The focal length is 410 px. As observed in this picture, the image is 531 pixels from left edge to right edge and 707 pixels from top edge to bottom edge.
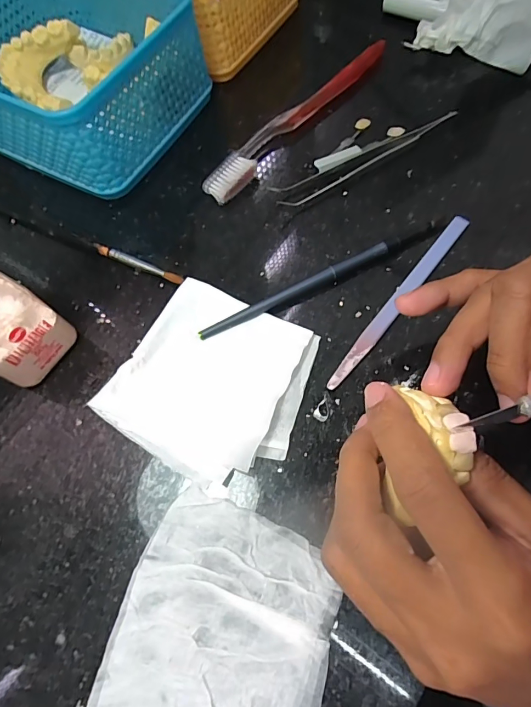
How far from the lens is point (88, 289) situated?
257mm

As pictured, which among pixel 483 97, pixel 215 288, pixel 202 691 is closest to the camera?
pixel 202 691

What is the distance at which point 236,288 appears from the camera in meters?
0.246

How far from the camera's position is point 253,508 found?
19.8cm

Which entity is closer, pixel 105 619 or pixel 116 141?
pixel 105 619

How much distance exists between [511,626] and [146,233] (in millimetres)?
263

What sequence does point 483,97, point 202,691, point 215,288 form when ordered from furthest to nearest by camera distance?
point 483,97 > point 215,288 > point 202,691

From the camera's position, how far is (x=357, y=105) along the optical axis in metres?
0.289

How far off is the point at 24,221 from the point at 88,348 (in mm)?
106

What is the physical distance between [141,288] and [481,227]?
21.1 cm

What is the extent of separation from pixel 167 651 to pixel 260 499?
7.2 cm

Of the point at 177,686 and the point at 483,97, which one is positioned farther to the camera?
the point at 483,97

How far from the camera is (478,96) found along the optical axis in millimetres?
296

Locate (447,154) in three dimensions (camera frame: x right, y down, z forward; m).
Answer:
(0.126, -0.136, 0.267)

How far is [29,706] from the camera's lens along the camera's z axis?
0.589ft

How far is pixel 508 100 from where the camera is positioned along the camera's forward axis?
294 millimetres

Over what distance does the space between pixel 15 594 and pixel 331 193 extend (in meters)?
0.272

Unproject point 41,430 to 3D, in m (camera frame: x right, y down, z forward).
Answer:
(-0.115, 0.040, 0.226)

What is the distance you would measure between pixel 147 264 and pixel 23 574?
0.550ft

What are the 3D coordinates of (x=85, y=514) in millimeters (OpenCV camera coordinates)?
(-85, 77, 207)

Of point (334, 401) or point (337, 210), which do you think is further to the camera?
point (337, 210)

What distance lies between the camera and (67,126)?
23.2cm

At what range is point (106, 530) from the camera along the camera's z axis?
0.202 meters
